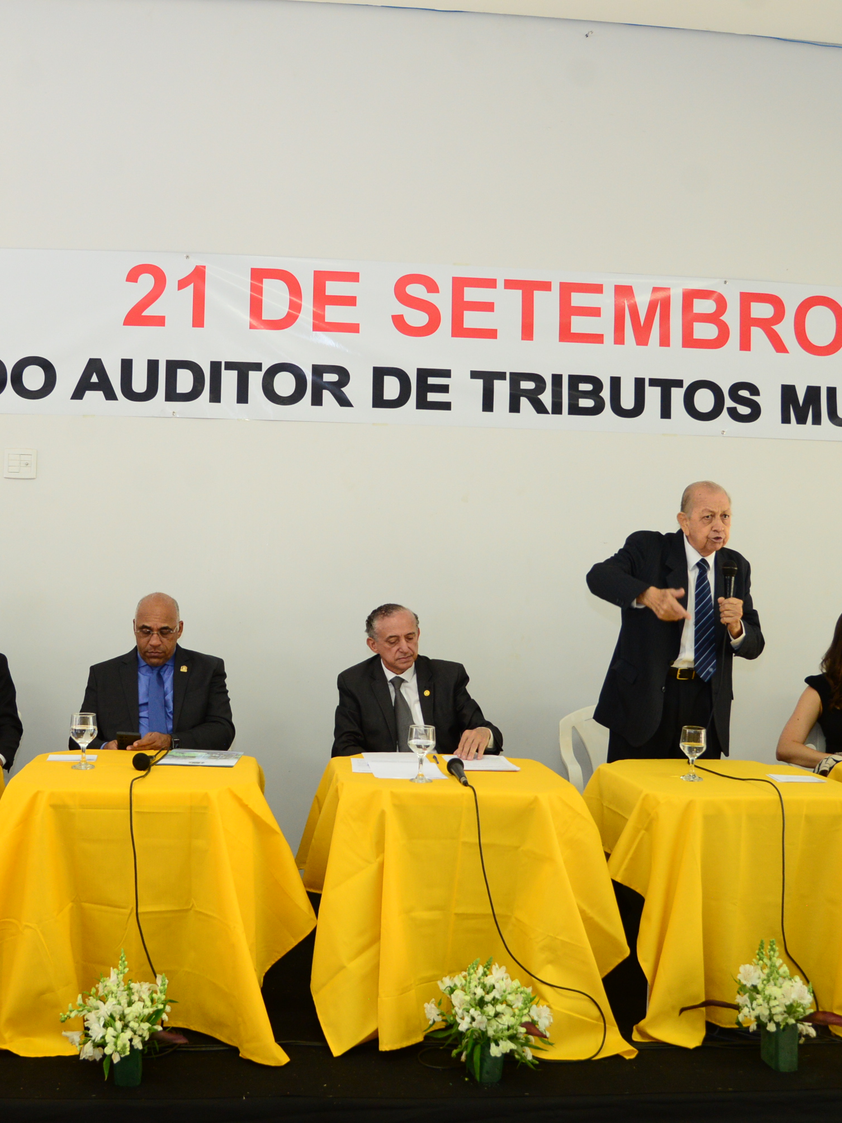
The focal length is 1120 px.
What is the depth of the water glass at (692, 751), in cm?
347.2
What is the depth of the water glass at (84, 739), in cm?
342.1
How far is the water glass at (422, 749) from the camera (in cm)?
332.0
